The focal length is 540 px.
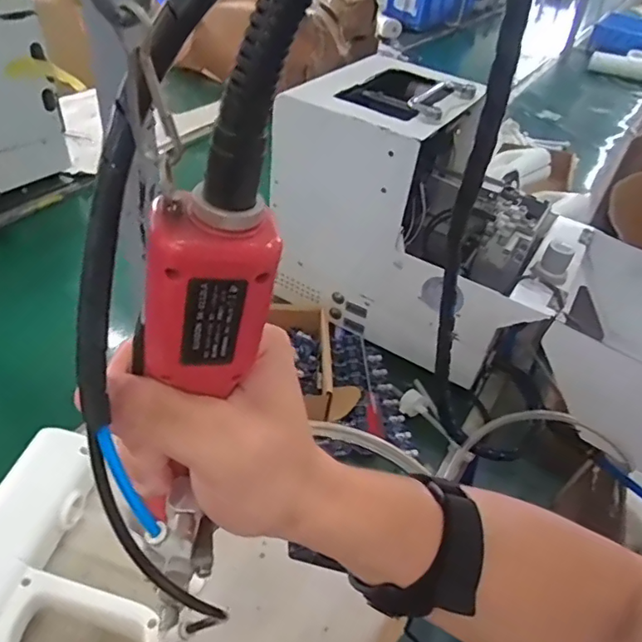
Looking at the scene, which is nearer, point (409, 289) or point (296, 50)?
point (409, 289)

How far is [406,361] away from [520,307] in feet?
0.540

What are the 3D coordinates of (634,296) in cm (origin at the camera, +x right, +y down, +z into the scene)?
(40.8, -3.2, 70.5)

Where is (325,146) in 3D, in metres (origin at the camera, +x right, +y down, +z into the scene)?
(0.004, -0.181, 0.561)

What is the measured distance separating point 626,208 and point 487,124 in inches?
61.44

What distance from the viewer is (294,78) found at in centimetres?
120.0

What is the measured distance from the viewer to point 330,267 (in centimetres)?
64.9

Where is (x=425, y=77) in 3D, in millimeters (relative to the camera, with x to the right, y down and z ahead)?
(127, -296, 660)

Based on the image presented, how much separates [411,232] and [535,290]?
168 mm

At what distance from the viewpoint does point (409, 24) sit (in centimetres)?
174.5

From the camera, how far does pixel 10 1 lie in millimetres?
744

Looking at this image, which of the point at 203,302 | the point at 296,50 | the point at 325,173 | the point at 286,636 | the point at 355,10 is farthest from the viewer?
the point at 355,10

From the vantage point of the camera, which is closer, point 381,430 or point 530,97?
point 381,430

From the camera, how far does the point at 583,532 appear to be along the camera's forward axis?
314 millimetres

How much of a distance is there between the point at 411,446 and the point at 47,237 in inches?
25.21

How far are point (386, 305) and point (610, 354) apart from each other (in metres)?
0.238

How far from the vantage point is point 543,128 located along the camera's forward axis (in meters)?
1.461

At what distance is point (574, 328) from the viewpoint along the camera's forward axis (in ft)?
1.735

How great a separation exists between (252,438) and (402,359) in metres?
0.486

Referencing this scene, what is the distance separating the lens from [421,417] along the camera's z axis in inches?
23.64

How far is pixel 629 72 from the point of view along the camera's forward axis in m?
1.995

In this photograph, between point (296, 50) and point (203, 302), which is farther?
point (296, 50)

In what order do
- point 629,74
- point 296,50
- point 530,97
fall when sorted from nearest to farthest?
point 296,50 < point 530,97 < point 629,74
